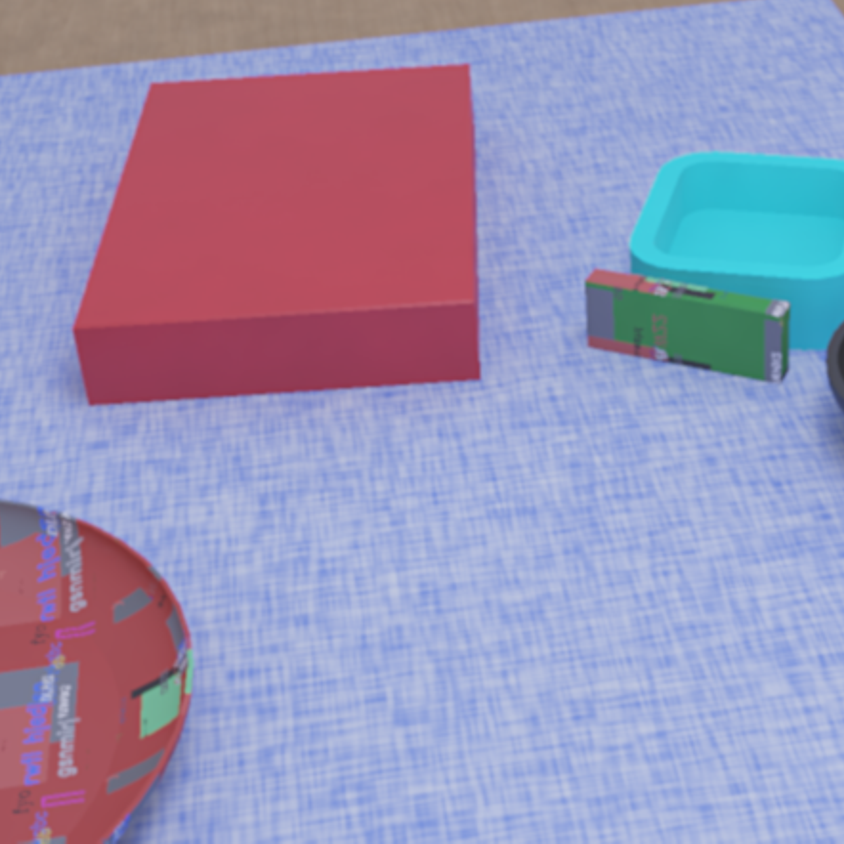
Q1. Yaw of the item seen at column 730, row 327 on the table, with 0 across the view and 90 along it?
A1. approximately 28 deg

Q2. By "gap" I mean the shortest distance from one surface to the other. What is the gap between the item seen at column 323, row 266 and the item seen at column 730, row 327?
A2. approximately 3.5 centimeters

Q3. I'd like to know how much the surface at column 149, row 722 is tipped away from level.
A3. approximately 25 deg

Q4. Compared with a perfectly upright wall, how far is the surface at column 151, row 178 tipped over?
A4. approximately 90 deg

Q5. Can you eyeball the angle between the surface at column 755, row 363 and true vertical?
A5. approximately 0 deg

